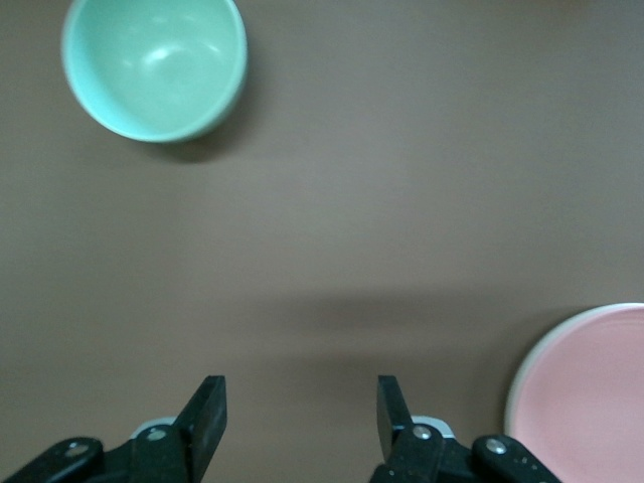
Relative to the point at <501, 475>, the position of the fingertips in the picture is higher.
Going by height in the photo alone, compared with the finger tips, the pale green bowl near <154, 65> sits higher.
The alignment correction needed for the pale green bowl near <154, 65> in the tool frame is 13.4 centimeters left and 19.9 centimeters up.
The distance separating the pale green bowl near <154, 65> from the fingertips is 30.1 centimeters.
